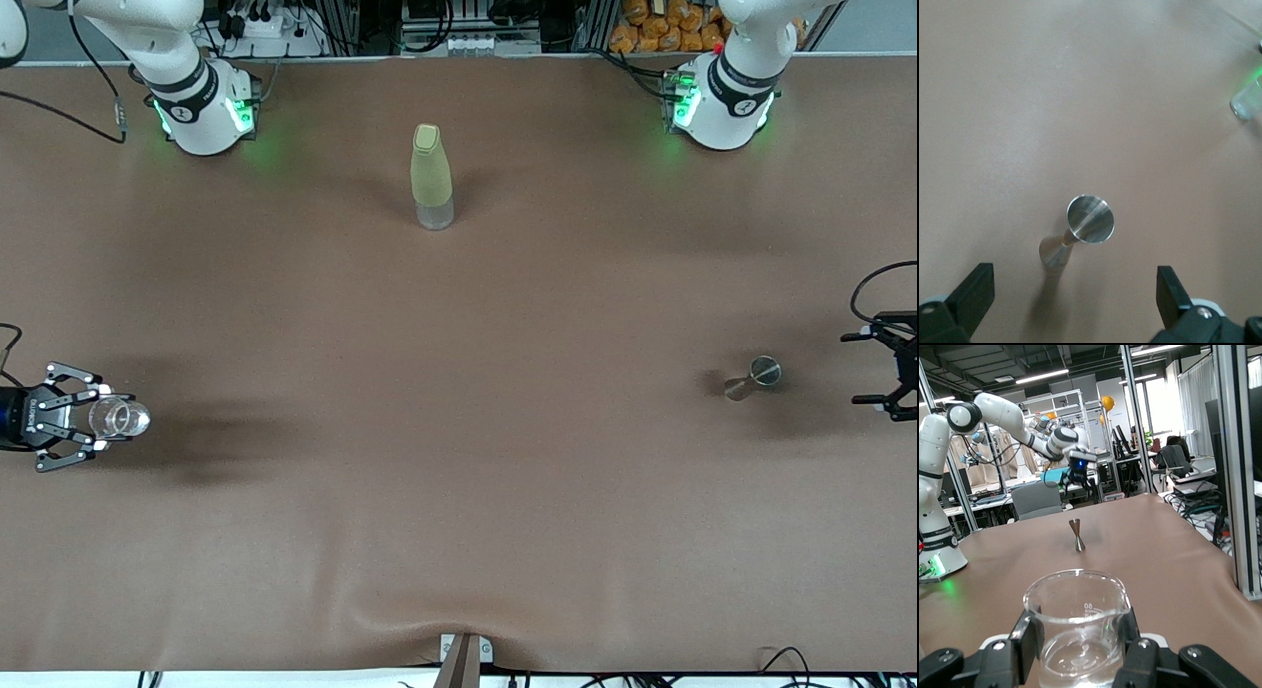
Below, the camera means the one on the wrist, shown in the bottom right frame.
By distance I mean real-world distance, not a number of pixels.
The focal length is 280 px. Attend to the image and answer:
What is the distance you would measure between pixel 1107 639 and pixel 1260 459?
1014 millimetres

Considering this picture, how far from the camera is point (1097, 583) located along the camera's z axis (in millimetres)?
163

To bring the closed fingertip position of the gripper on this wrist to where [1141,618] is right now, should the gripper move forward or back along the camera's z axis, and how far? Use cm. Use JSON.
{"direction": "forward", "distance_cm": 43.7}

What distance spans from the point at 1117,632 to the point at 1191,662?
0.04 meters

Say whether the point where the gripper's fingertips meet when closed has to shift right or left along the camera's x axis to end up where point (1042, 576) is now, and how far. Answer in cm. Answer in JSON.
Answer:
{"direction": "left", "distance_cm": 15.1}

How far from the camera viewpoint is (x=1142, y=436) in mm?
1627

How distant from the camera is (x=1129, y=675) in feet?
0.29

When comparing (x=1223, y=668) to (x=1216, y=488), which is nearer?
(x=1223, y=668)

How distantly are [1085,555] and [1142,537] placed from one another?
23.1 centimetres

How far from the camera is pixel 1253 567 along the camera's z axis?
57.2cm

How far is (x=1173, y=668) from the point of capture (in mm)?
105

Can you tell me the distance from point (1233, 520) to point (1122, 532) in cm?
62.0

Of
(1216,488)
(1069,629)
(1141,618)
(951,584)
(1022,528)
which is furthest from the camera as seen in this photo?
(1022,528)

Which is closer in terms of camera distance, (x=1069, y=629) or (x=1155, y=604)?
(x=1069, y=629)

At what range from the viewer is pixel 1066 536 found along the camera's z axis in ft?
4.13

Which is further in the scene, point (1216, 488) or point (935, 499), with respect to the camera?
point (1216, 488)

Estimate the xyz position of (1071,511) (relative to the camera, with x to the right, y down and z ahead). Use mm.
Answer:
(-117, -33, 1728)

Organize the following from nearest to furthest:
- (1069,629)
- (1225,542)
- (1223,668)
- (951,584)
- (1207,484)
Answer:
(1223,668), (1069,629), (1225,542), (951,584), (1207,484)

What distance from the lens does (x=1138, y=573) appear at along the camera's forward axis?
0.79 metres

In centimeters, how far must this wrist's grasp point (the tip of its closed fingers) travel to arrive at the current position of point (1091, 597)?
1.4

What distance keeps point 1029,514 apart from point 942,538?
147.5 centimetres

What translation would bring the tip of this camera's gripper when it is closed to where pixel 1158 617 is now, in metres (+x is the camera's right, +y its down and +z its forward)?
(0.154, 0.157, 0.429)

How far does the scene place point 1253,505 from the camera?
537 mm

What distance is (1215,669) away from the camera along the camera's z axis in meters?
0.10

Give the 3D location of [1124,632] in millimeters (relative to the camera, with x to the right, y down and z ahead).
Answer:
(16, 55, 129)

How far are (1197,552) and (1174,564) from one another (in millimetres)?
91

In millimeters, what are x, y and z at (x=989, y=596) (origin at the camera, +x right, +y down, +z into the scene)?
(-314, 250, 863)
